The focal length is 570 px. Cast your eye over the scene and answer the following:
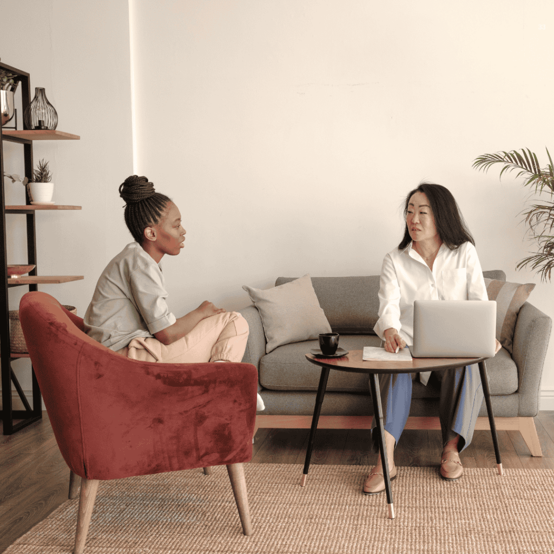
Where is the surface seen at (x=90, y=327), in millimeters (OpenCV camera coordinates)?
(-642, 172, 1966)

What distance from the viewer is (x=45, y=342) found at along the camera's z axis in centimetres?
167

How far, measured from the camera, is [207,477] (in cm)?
234

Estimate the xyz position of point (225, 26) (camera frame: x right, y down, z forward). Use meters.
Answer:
(-0.31, -1.49, 3.40)

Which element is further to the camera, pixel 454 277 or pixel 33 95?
pixel 33 95

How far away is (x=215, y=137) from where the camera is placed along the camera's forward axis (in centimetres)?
345

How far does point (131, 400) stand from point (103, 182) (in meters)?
2.10

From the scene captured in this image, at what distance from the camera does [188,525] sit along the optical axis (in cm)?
194

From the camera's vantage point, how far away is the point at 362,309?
3.08 metres

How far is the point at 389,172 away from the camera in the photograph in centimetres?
335

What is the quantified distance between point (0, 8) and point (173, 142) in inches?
52.2

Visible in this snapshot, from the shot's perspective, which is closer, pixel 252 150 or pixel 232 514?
pixel 232 514

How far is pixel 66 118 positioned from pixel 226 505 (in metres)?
2.52

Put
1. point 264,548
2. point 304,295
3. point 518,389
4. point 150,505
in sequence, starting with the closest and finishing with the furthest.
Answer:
1. point 264,548
2. point 150,505
3. point 518,389
4. point 304,295

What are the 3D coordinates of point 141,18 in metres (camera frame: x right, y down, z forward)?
(-0.82, -1.56, 3.46)

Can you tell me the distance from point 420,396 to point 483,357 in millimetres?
585

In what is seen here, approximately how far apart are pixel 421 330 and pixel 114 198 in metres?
2.22

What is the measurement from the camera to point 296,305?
296cm

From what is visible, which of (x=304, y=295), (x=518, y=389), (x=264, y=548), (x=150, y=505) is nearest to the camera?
(x=264, y=548)

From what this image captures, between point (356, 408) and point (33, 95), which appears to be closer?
point (356, 408)

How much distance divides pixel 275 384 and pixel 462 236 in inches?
41.7

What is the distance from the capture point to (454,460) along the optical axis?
2.28 m

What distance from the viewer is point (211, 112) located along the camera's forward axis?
3.45m
